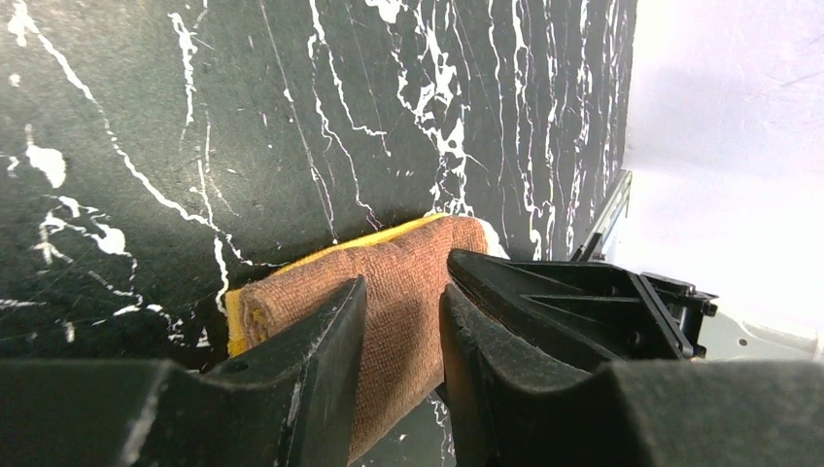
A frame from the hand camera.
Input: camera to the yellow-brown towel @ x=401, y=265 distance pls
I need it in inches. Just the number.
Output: 6.3
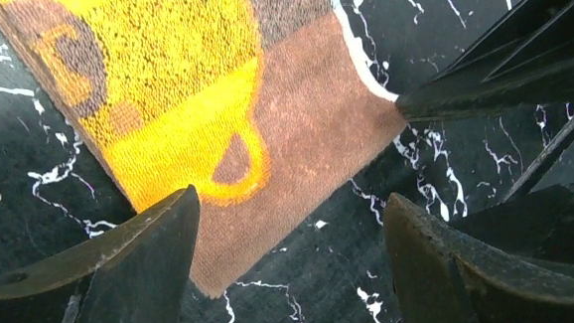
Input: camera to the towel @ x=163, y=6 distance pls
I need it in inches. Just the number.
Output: 6.7
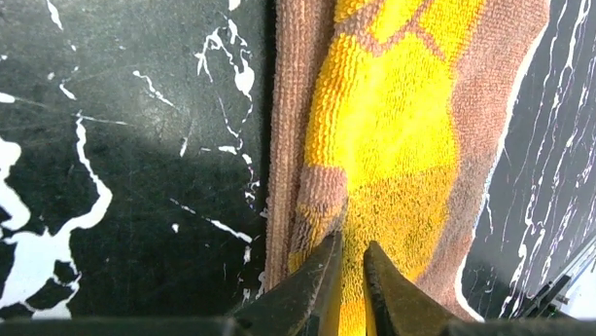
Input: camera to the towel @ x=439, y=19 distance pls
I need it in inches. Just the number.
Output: 5.5
